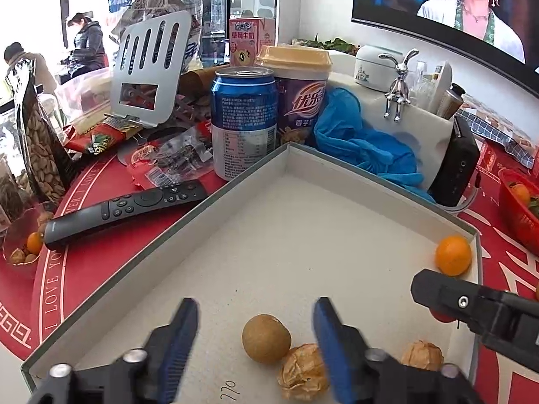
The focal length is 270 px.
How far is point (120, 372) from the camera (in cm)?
6.3
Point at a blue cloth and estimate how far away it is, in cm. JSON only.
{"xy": [344, 136], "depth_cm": 27.1}
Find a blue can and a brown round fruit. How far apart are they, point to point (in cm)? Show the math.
Blue can: pixel (245, 92), depth ≈ 20.0 cm
Brown round fruit: pixel (267, 341), depth ≈ 12.6 cm
Offset across the image ≈ 17.4 cm
Depth offset = 20.0 - 12.6 = 7.4 cm
Total distance = √(offset across the image² + depth offset²) = √(17.4² + 7.4²) = 18.9 cm
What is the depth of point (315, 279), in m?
0.183
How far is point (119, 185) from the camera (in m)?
0.272
